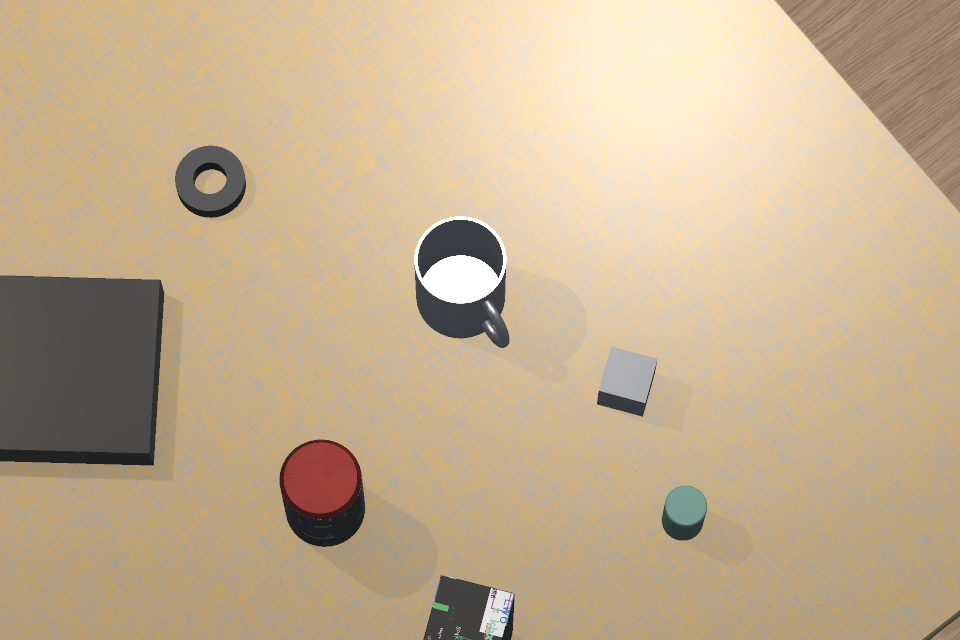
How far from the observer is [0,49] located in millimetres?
3224

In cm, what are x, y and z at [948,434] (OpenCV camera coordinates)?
(43.8, 10.7, 310.6)

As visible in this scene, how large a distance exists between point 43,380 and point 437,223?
0.394m

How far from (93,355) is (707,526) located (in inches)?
23.30

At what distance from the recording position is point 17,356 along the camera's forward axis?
3.085 metres

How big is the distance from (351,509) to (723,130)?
54.1cm

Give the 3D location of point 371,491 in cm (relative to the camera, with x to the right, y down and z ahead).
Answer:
(-10.1, 15.9, 308.7)

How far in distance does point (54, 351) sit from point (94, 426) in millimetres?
83

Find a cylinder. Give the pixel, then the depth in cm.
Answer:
(684, 513), 302.5 cm

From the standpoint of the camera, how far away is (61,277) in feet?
10.201

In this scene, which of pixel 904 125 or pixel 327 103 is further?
pixel 904 125

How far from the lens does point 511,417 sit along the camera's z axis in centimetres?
311.0

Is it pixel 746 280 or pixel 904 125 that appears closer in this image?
pixel 746 280

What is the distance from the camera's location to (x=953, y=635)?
3910 mm

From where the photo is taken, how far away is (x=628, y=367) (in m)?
3.078

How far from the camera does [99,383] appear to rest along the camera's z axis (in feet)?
10.095

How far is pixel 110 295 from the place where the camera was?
10.183 ft

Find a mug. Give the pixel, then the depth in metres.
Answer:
(462, 279), 3.148 metres
